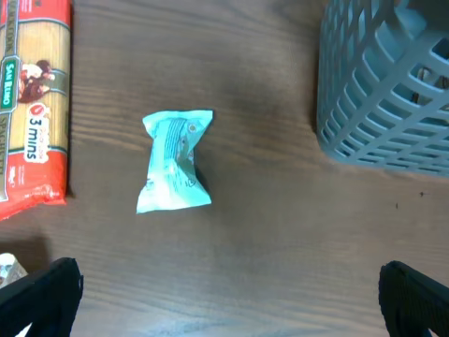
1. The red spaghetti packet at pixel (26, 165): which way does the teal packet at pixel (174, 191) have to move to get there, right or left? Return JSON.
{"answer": "left"}
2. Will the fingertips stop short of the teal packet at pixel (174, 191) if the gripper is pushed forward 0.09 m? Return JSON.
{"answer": true}
